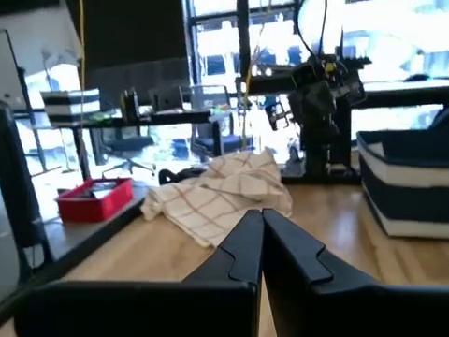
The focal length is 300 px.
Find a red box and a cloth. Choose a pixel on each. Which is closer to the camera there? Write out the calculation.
Red box: at (83, 210), depth ~ 264.0 cm
Cloth: at (206, 201), depth ~ 63.3 cm
Depths: 63.3 < 264.0
Closer to the camera: cloth
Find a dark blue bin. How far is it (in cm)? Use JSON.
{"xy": [442, 174], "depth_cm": 40.2}
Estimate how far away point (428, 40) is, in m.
2.943
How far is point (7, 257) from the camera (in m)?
2.143
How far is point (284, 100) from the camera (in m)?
0.605
